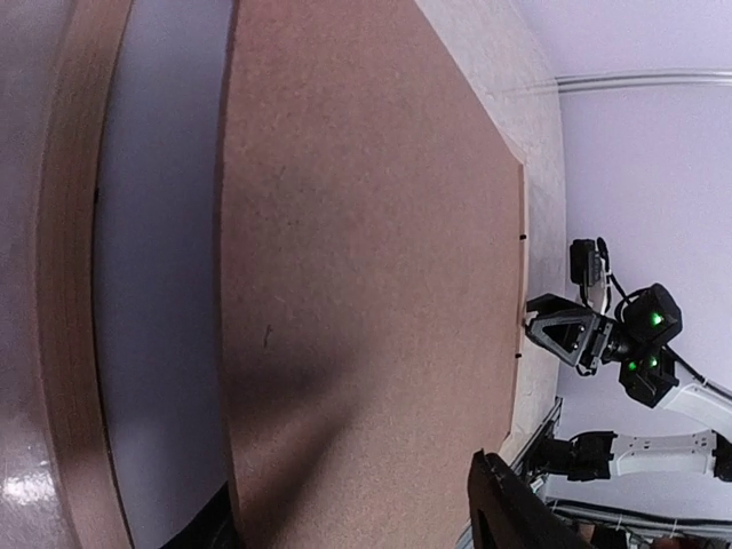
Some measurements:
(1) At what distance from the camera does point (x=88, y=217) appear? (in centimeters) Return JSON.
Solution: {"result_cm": 11.5}
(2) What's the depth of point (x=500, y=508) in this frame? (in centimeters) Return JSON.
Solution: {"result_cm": 7.0}
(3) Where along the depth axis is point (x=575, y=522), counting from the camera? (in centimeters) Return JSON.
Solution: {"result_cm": 77.9}
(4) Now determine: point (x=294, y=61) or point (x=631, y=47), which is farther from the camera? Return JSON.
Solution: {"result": "point (x=631, y=47)"}
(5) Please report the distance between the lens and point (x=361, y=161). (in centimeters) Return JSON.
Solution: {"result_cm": 12.4}
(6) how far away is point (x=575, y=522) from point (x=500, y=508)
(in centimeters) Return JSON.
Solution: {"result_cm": 103.1}
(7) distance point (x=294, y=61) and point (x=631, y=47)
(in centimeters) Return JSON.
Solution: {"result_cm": 82.7}
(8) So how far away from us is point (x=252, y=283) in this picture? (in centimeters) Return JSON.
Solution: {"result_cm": 8.1}
